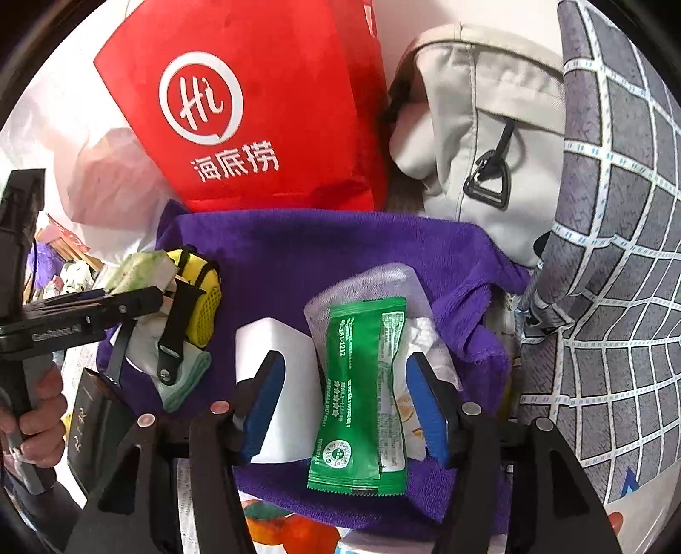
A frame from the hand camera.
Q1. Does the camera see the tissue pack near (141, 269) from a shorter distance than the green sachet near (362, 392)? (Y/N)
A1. N

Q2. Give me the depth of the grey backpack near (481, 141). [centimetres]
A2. Somewhere near 13.7 cm.

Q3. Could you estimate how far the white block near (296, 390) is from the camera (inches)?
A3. The camera is 5.1 in from the white block near (296, 390).

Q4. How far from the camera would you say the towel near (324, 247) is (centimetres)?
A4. Close to 21.9 cm.

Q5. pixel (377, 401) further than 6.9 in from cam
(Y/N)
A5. N

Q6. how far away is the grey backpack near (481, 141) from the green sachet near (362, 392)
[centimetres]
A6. 17.4 cm or so.

